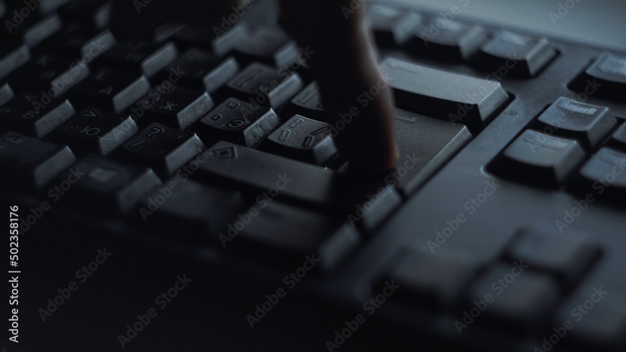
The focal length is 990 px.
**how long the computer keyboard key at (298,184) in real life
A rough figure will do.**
47 millimeters.

